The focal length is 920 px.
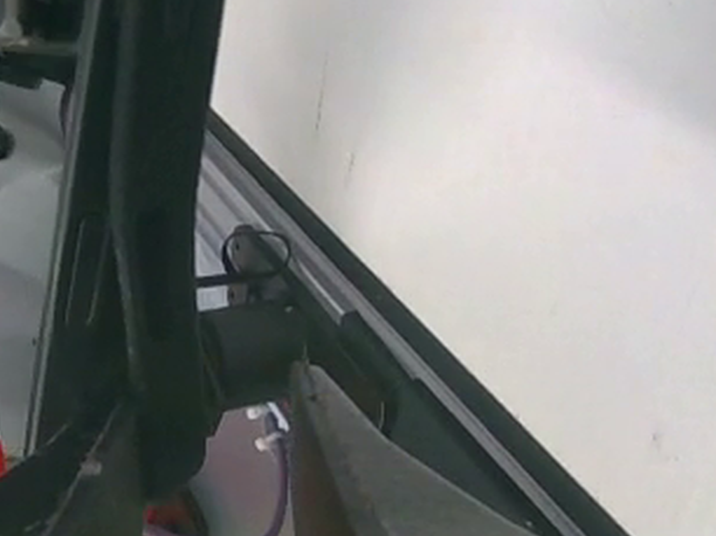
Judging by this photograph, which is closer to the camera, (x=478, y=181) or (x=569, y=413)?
(x=569, y=413)

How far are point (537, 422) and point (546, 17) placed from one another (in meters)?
0.163

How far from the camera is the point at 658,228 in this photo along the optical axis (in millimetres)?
325

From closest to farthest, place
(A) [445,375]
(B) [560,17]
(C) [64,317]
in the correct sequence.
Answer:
(C) [64,317] → (B) [560,17] → (A) [445,375]

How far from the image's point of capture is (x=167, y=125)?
0.325 feet

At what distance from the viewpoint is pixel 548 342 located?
38.1 cm

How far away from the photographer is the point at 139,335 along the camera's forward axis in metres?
0.115

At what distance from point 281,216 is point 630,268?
0.911 feet

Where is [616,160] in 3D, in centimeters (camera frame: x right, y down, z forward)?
(8.9, -3.8, 33.6)

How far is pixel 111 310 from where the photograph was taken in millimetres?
118

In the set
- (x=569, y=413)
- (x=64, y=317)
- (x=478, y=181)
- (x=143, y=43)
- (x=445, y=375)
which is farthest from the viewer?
(x=445, y=375)

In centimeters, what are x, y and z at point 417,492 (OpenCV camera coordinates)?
(0.6, 2.3, 9.4)

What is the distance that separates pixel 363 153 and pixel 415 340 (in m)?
0.100

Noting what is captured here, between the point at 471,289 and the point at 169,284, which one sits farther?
the point at 471,289

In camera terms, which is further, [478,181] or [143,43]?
[478,181]

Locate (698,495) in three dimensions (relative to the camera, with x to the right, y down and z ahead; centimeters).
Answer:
(11.4, 7.7, 32.7)

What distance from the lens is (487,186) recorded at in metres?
0.399

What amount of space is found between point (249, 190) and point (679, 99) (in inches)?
13.58

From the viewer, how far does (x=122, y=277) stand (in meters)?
0.111

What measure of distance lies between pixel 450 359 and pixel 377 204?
9.0 centimetres

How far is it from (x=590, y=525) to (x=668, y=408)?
0.231 ft

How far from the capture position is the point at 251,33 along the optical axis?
0.578 meters

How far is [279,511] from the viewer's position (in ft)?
2.067
